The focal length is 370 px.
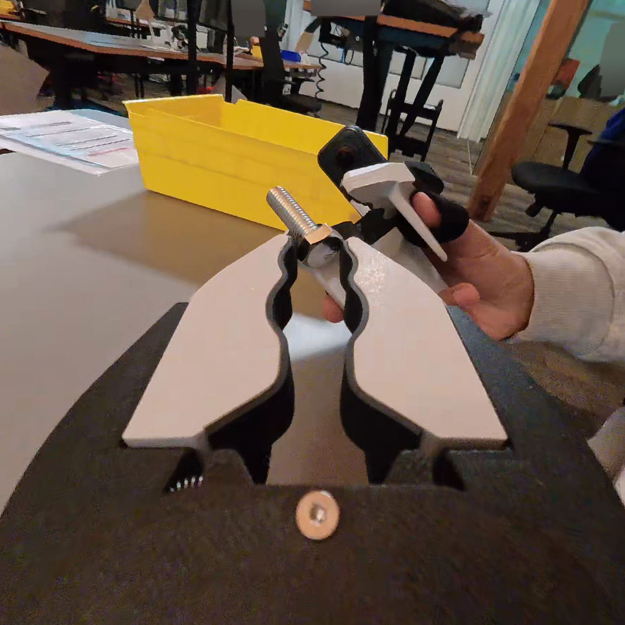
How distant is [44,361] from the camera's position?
9.35 inches

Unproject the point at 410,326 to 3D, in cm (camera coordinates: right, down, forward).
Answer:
(2.4, 0.2, 8.7)

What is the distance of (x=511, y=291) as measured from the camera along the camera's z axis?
27.4 centimetres

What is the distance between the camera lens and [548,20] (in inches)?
76.80

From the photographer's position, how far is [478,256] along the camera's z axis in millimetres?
254

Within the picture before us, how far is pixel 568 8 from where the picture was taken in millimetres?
1884

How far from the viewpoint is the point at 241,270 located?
0.107m

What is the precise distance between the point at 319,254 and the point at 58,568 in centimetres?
10.7

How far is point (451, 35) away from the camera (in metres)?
1.272

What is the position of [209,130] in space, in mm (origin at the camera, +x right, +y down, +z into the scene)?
(-109, -198, 370)

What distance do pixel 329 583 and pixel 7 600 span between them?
40mm

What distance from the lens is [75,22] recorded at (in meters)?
2.755

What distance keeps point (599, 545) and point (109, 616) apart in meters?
0.063

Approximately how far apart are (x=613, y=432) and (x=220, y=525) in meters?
0.406

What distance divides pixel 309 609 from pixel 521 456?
1.57 inches

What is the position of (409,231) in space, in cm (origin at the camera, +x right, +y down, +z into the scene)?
(6.3, -5.4, 22.7)

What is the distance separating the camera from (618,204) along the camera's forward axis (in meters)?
1.703

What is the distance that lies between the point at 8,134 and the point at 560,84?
5.122 m
